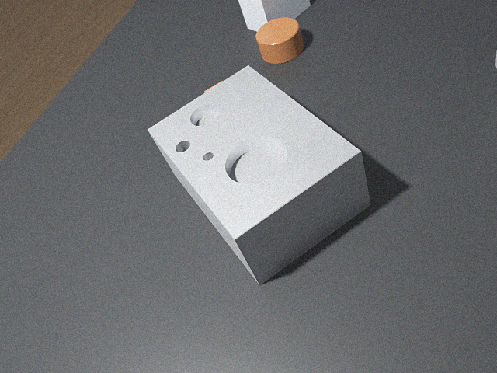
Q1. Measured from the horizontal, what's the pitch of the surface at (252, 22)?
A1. 90°.

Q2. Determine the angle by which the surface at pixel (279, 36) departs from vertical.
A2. 90°.

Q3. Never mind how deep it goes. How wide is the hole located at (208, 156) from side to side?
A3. 8 millimetres.

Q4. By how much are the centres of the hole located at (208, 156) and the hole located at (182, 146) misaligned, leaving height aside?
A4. 28 millimetres.

